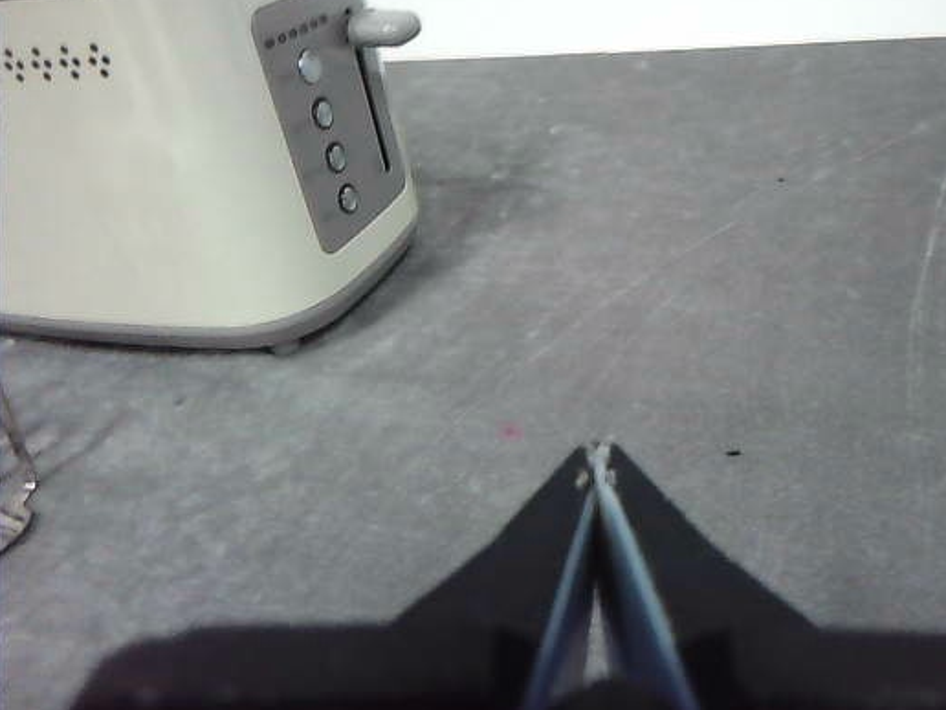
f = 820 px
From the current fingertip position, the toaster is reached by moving 7 inches left, 0 inches up and 9 inches forward.
